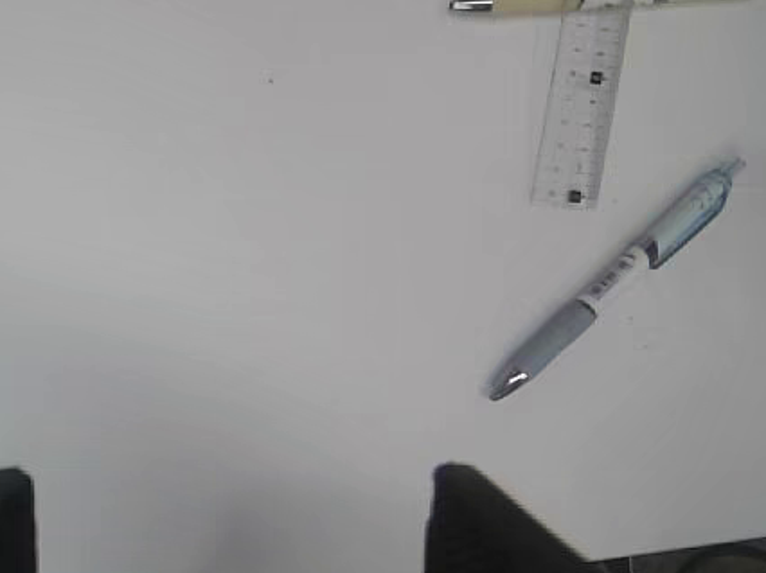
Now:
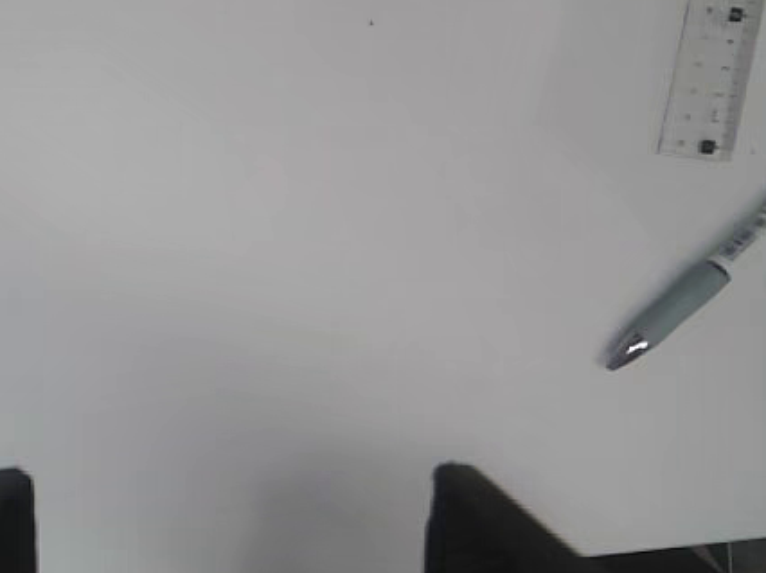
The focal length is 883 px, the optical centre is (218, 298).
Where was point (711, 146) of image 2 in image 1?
[577, 196]
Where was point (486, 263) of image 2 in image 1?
[379, 302]
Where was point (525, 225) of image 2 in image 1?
[414, 267]
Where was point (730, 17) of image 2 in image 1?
[591, 79]
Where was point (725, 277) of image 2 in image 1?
[593, 315]
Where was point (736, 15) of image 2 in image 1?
[596, 78]
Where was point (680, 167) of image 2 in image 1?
[550, 216]
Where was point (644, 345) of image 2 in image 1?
[524, 377]
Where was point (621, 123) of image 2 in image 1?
[497, 174]
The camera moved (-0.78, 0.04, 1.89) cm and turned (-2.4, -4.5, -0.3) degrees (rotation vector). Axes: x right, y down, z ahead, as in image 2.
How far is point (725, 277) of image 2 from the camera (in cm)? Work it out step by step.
In image 1: (593, 315)
Lens distortion: small
Without the rotation = (593, 315) rotated by (2.4, 4.5, 0.3) degrees = (678, 280)
Shift in x = 678 - 725 = -47 px
Pixels from centre = 678 - 218 = 460 px
Depth = (focal length * move right - pixels from centre * move ahead) / shift = (883 * (-0.78) - 460 * 1.89) / (-47) = (-688.74 - 869.4) / (-47) = -1558.14 / (-47) = 33.2 cm
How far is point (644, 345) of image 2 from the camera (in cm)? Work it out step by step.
In image 1: (524, 377)
Lens distortion: small
Without the rotation = (524, 377) rotated by (2.4, 4.5, 0.3) degrees = (603, 344)
Shift in x = 603 - 644 = -41 px
Pixels from centre = 603 - 218 = 385 px
Depth = (focal length * move right - pixels from centre * move ahead) / shift = (883 * (-0.78) - 385 * 1.89) / (-41) = (-688.74 - 727.65) / (-41) = -1416.39 / (-41) = 34.5 cm
